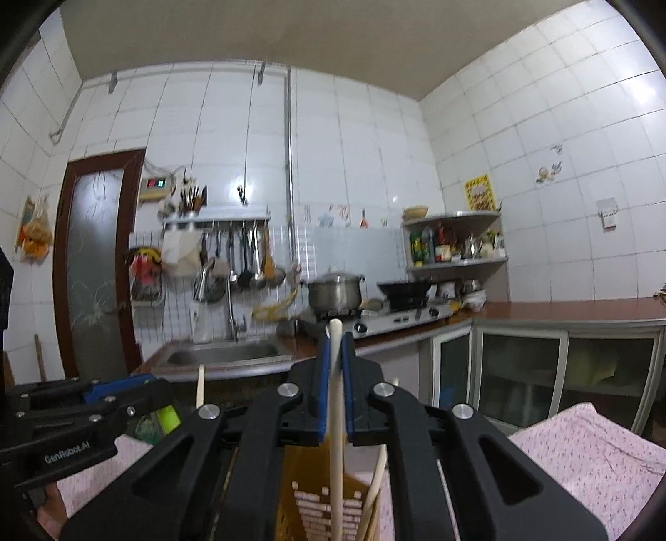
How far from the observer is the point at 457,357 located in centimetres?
114.8

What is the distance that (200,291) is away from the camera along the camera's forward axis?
0.932 metres

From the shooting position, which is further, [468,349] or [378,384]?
[468,349]

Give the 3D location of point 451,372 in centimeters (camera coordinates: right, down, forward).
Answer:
(59.6, 50.3, 113.0)

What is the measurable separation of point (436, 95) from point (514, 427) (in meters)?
2.672

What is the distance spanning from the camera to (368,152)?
5.699ft

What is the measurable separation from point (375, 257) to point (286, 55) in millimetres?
1687

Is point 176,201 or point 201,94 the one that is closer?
point 176,201

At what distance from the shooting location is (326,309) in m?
1.120

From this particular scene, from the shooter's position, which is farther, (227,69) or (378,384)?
(227,69)

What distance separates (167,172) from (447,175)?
2.098 metres

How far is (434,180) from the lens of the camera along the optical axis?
2009 millimetres

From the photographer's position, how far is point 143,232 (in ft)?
3.614

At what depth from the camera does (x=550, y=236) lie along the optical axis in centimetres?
116.8

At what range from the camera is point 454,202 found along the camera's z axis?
191.7 centimetres

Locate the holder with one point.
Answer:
(316, 508)

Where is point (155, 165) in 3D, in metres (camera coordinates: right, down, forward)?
(-1.043, -0.630, 1.130)

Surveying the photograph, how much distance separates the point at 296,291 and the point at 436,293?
0.960 m

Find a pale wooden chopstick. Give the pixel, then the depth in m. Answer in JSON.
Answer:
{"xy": [336, 416], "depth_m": 0.104}
